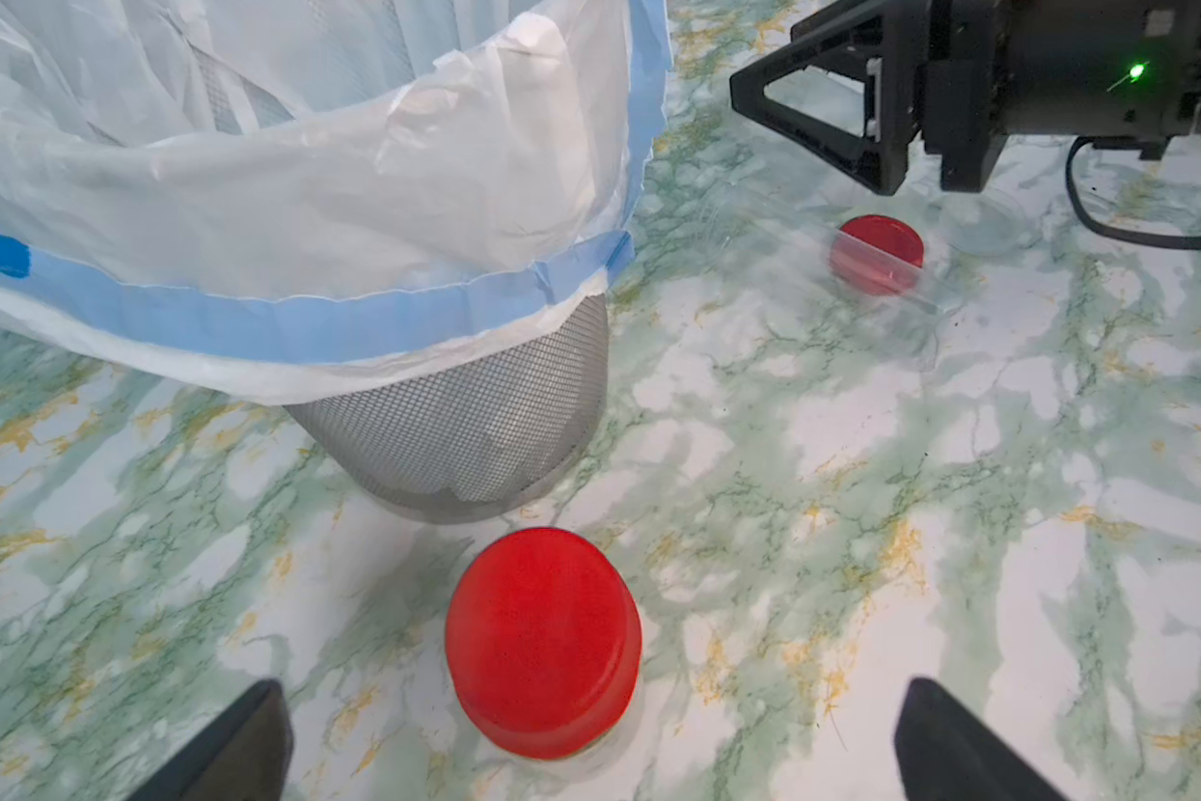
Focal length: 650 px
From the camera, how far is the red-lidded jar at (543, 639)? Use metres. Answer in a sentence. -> Seen from the camera, the red-lidded jar at (543, 639) lies at a depth of 0.228 metres.
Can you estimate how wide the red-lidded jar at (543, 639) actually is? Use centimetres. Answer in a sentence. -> The real width of the red-lidded jar at (543, 639) is roughly 6.8 centimetres.
